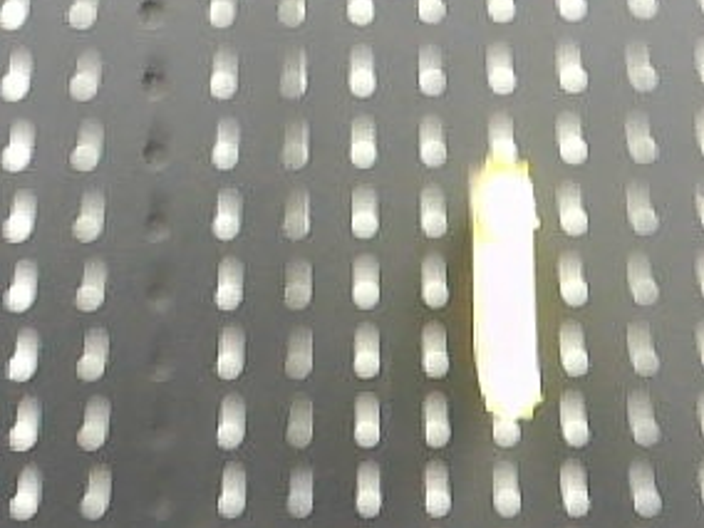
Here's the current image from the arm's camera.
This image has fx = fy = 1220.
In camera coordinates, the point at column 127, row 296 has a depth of 286 mm.
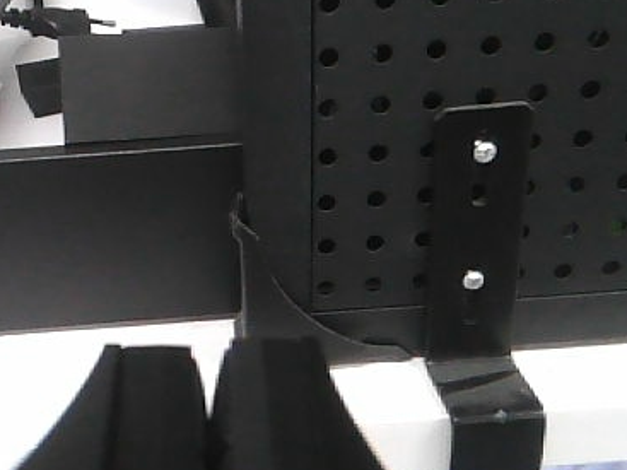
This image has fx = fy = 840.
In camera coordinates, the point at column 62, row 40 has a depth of 291 mm.
